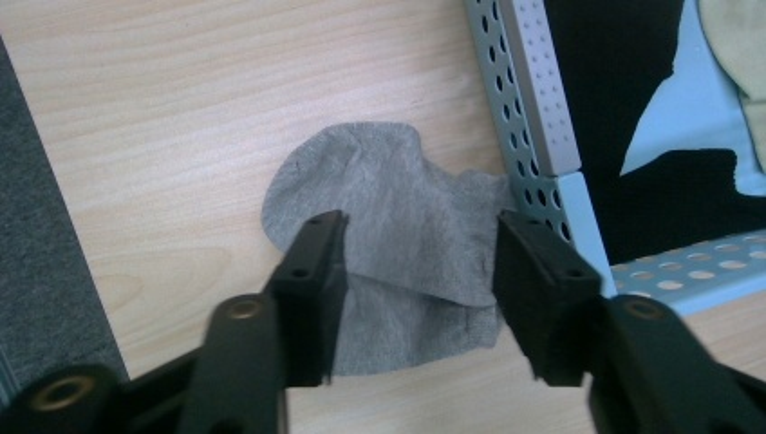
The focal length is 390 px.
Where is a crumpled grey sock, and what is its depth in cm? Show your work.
Pixel: (398, 235)
Opposite edges: (385, 122), (385, 371)
Apparent size = 371 - 122 = 249 px
True size ≈ 13.3 cm
Distance = focal length · true size / apparent size = 390 · 13.3 / 249 = 20.8 cm
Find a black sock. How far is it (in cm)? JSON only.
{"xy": [633, 91], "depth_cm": 22.1}
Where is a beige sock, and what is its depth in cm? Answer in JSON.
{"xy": [736, 28], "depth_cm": 22.6}
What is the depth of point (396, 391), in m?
0.228
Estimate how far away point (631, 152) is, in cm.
22.9
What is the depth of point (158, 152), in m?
0.203
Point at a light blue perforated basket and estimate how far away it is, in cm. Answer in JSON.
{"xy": [542, 109], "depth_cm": 14.0}
